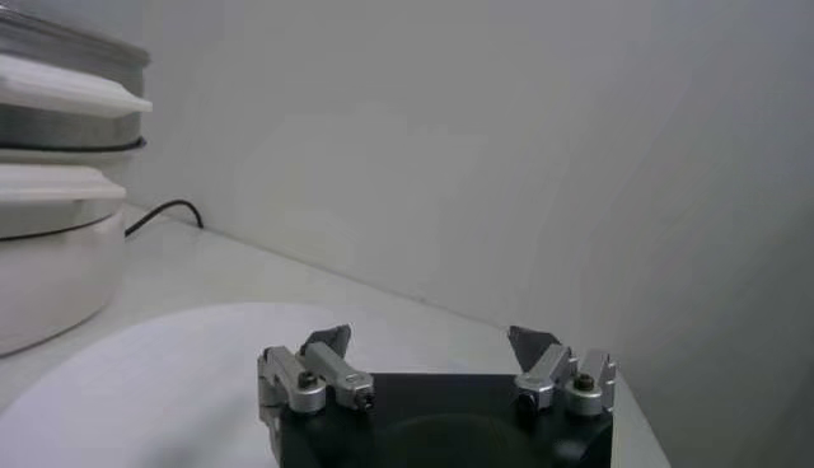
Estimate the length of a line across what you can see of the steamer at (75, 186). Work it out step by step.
Real size ~ 20.2 cm
Edges: (75, 29), (75, 324)
Size in the image = 324 - 29 = 295 px
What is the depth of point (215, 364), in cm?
29.5
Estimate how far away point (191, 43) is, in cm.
55.1
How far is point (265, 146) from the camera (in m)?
0.549
